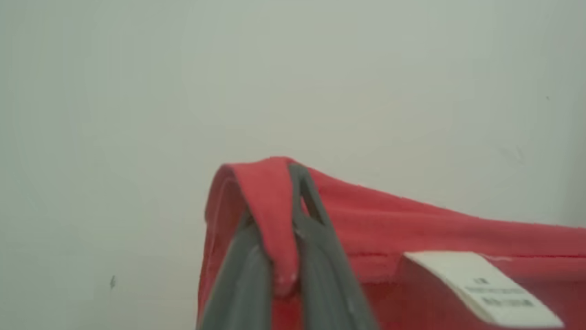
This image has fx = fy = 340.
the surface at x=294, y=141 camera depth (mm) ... 326
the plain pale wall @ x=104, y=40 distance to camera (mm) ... 285
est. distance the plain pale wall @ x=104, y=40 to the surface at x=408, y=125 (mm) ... 323
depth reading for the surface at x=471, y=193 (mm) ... 440
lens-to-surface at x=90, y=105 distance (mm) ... 260
